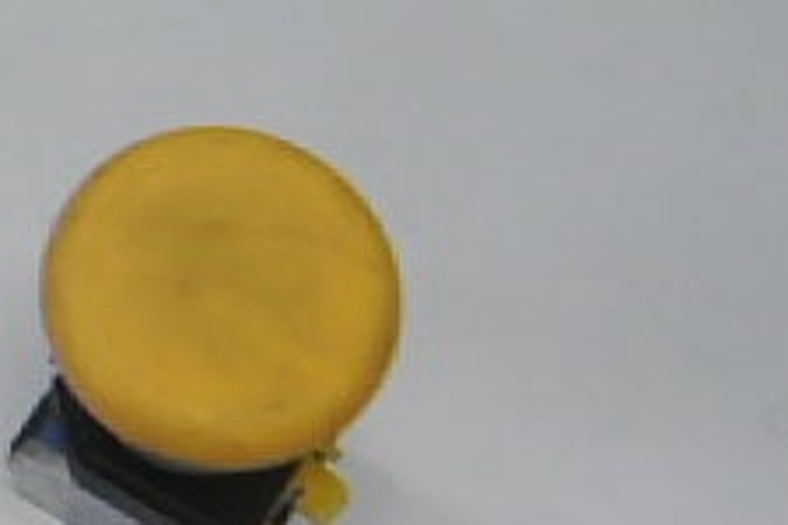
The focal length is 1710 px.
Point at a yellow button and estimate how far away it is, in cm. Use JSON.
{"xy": [218, 267], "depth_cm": 17.9}
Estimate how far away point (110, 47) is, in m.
0.267
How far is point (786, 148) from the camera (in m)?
0.285
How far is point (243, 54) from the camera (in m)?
0.271
